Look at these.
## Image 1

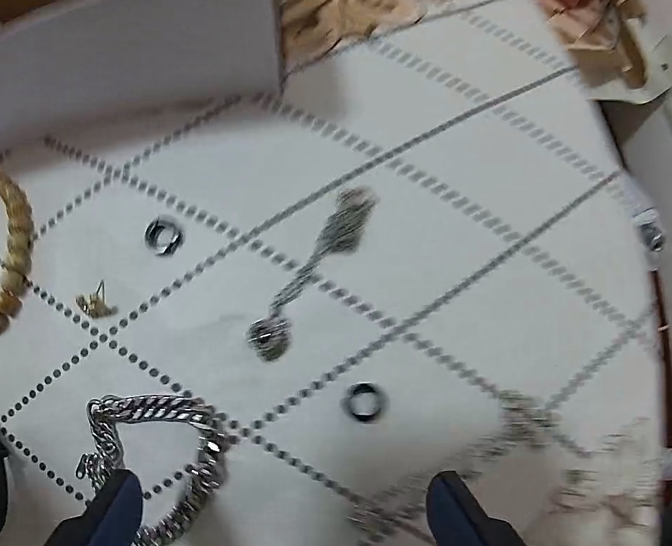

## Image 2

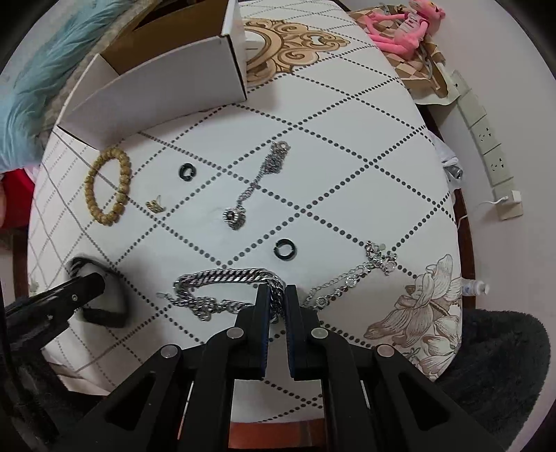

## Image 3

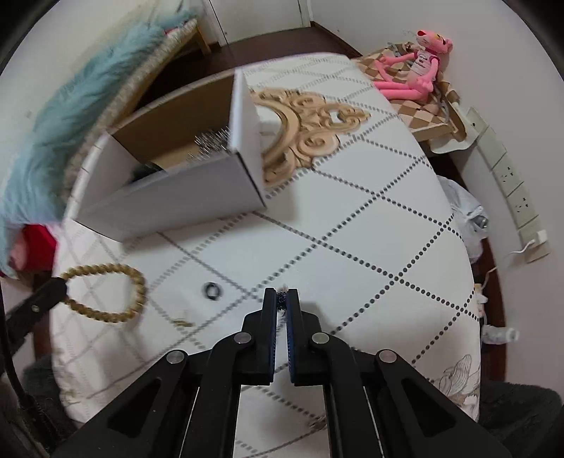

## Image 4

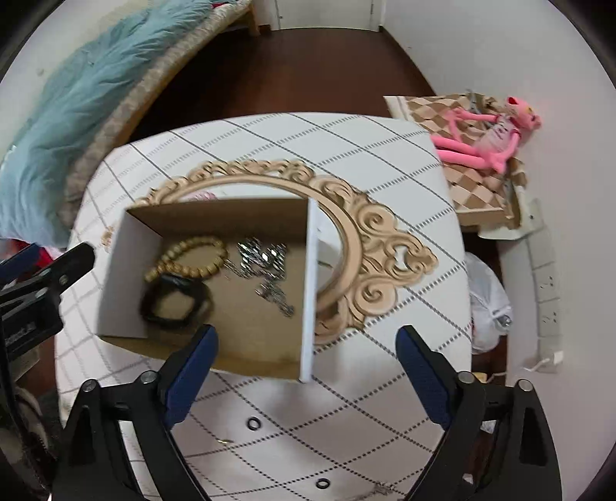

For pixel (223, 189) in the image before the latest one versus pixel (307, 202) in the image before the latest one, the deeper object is pixel (307, 202) in the image before the latest one.
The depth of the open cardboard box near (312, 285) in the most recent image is 13.8 cm.
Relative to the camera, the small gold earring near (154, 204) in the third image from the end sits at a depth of 14.5 cm.
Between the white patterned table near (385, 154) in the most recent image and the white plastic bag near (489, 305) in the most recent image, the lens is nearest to the white patterned table.
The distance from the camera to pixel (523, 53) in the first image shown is 19.1 cm.
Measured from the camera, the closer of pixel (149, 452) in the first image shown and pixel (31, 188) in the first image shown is pixel (149, 452) in the first image shown.
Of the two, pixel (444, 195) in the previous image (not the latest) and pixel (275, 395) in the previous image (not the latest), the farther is pixel (444, 195) in the previous image (not the latest).
